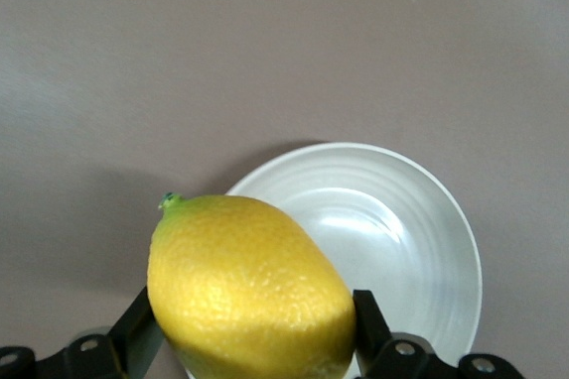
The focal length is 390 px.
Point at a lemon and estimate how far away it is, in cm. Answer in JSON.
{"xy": [254, 310], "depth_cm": 11.9}
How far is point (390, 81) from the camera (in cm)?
27.3
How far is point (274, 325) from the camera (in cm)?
11.9
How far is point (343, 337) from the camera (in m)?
0.127
